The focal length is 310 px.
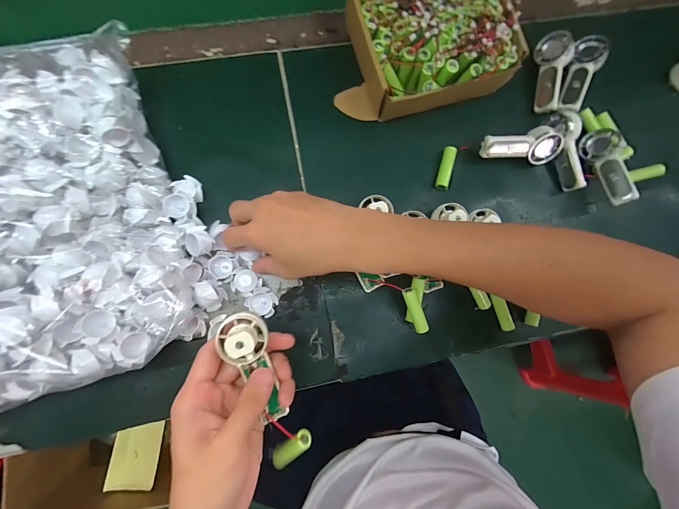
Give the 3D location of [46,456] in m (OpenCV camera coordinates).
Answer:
(-0.634, 0.437, 0.663)

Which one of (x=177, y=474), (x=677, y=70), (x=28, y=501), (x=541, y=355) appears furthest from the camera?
(x=541, y=355)

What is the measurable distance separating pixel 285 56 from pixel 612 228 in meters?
0.458

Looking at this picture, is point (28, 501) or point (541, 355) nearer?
point (28, 501)

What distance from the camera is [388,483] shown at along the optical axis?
34.1 centimetres

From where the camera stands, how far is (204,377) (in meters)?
0.237

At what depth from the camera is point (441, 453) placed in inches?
14.29

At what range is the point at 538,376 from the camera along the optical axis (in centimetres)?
99.1

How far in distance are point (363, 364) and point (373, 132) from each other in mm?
294

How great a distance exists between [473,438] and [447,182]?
347 millimetres

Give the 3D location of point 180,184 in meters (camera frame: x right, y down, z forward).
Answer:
(-0.171, -0.075, 0.329)

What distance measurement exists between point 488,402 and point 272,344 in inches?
44.74

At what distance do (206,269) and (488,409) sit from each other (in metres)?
1.186

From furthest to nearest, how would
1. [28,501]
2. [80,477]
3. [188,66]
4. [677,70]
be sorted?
[80,477] → [28,501] → [677,70] → [188,66]

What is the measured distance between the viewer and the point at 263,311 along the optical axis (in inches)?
13.26

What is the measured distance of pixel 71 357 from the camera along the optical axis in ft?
0.874

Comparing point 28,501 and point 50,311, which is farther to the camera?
point 28,501

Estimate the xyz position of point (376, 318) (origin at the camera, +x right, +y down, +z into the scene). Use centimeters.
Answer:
(4.2, 7.3, 35.0)

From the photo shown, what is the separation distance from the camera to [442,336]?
0.352 metres

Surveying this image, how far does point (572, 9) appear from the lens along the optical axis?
39.7cm

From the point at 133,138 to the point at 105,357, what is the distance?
0.208m

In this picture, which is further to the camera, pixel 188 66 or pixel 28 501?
pixel 28 501

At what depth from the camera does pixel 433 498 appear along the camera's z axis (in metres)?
0.312
